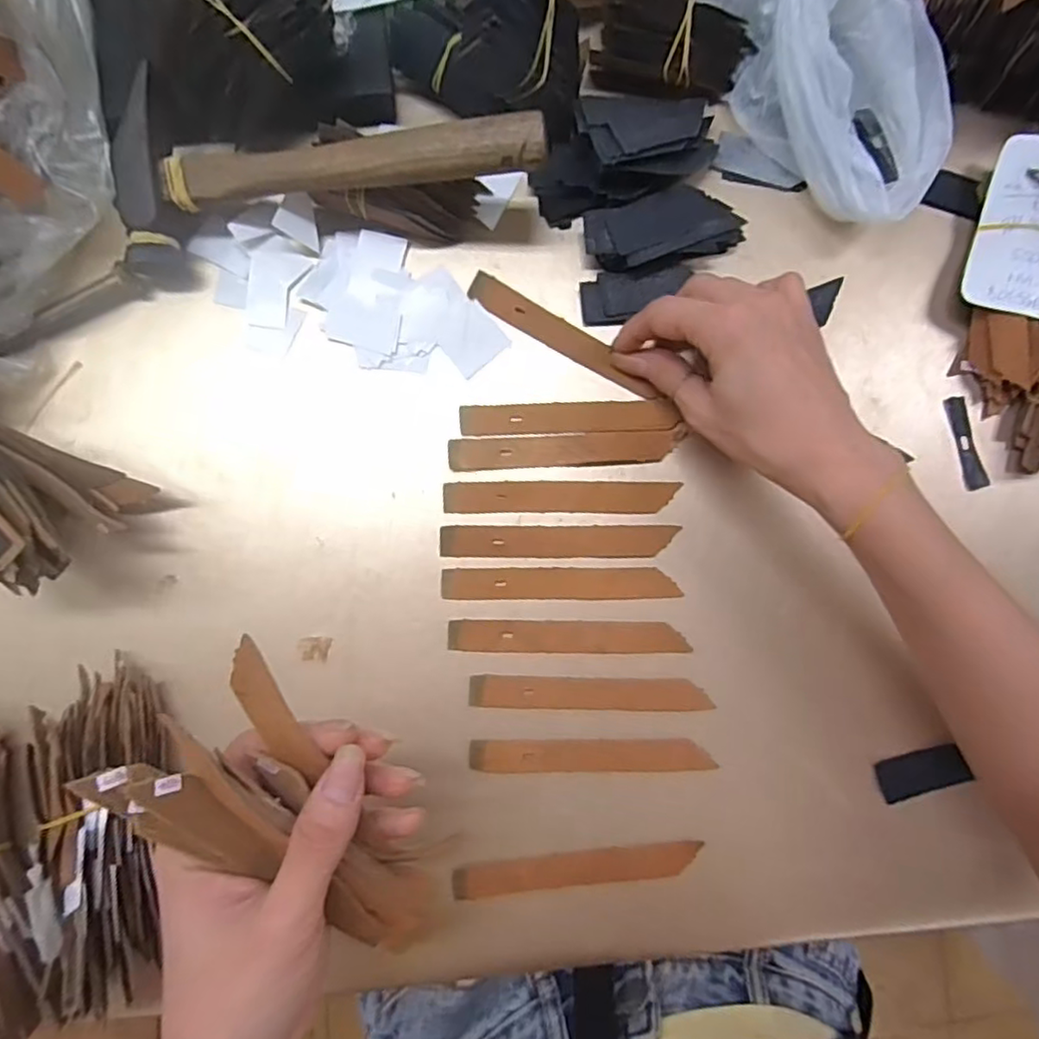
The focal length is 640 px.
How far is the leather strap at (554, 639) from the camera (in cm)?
33.9
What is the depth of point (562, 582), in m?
0.339
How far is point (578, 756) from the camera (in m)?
0.333
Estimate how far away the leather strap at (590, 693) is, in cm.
33.8
